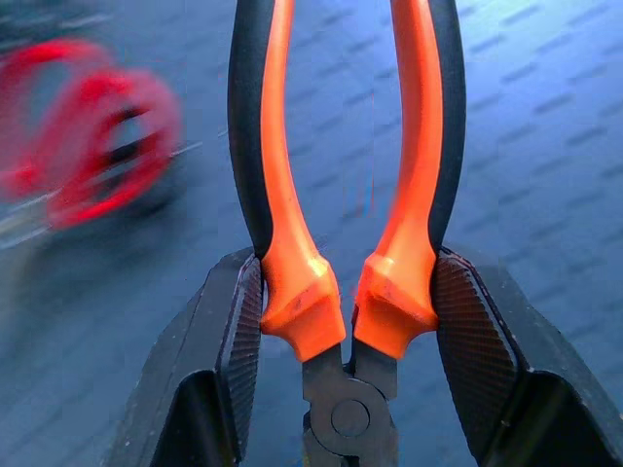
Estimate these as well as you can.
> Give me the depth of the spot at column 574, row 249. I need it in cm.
20.8cm.
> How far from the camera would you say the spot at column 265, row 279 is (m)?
The camera is 0.092m from the spot at column 265, row 279.
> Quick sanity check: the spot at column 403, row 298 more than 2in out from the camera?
yes
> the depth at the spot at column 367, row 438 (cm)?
8.6cm from the camera.
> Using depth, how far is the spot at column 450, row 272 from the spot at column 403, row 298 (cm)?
Around 1.1cm.
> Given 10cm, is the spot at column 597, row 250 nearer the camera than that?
no
